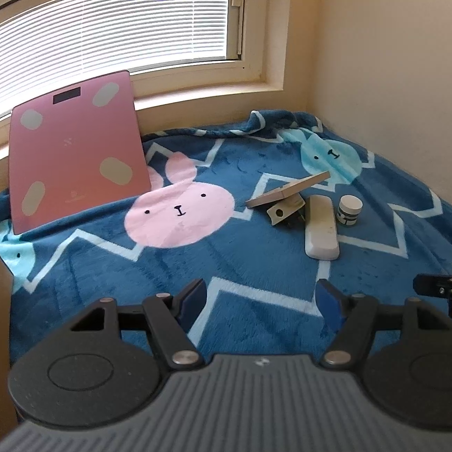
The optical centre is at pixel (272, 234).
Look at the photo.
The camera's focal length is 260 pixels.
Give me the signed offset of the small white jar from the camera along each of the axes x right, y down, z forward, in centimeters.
(11.3, -1.4, 32.3)
